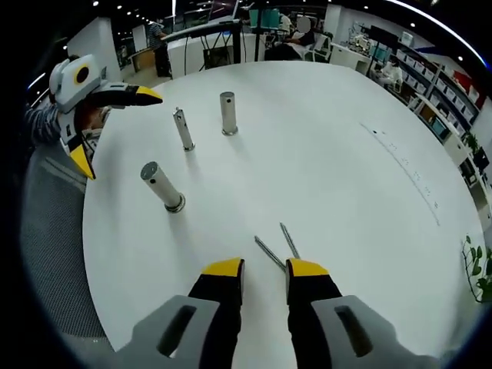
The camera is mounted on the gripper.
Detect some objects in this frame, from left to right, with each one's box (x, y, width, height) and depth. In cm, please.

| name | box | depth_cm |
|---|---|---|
| silver metal cylinder | [141, 161, 44, 52] | 11.7 |
| silver metal cylinder | [173, 108, 22, 43] | 21.0 |
| silver metal cylinder | [220, 91, 18, 45] | 22.6 |

